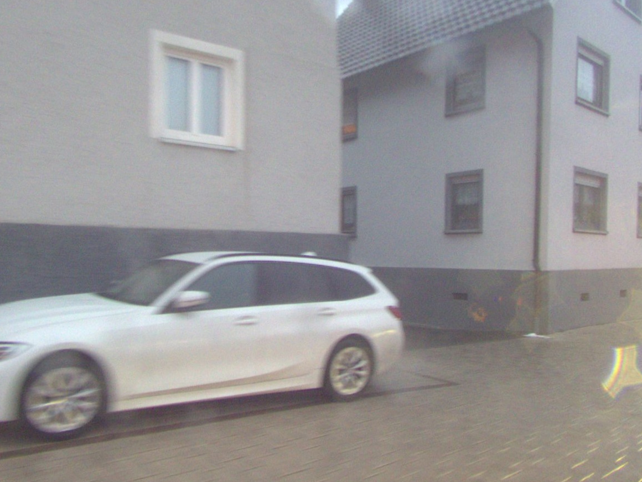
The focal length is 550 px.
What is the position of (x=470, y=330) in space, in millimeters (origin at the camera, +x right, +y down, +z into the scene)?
(3247, 1915, 12665)

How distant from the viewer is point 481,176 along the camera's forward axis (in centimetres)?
1372

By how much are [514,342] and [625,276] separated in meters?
6.17

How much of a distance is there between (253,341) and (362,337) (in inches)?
51.4

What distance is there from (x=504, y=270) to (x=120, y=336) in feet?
34.3

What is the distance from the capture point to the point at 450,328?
13.4 m

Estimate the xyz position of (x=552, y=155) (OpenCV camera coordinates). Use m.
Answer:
(4.74, -1.70, 12.41)

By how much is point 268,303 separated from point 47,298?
202cm

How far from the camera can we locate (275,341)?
16.4 feet

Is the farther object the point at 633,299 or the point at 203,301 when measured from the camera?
the point at 633,299

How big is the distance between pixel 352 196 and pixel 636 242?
742cm

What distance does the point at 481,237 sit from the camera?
1349 cm

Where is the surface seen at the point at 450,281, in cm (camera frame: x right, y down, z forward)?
(308, 95, 1394)

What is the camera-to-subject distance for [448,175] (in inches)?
559

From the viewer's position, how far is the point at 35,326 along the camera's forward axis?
382 cm

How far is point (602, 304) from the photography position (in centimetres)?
1401

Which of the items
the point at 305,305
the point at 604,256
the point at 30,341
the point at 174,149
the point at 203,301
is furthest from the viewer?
the point at 604,256

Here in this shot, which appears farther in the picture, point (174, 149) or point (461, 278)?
point (461, 278)

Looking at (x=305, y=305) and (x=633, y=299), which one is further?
(x=633, y=299)

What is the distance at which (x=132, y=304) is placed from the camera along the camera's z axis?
4382 mm

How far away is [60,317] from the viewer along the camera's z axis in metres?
3.98

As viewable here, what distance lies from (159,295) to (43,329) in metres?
0.97

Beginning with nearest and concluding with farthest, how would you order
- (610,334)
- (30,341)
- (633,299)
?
(30,341)
(610,334)
(633,299)
